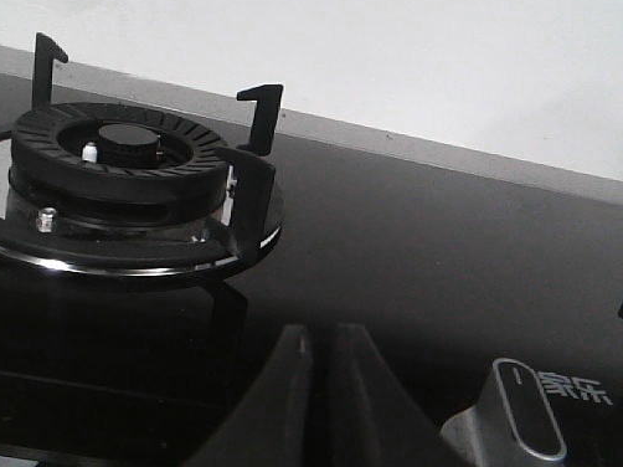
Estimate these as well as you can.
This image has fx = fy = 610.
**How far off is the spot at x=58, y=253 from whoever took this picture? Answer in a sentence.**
The spot at x=58, y=253 sits about 26.0 centimetres away.

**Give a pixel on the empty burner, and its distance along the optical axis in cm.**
x=114, y=170, 28.6 centimetres

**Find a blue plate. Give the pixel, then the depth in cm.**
I'd need a view that shows the blue plate, and this one doesn't.

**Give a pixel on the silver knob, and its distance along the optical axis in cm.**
x=529, y=426, 18.3 centimetres

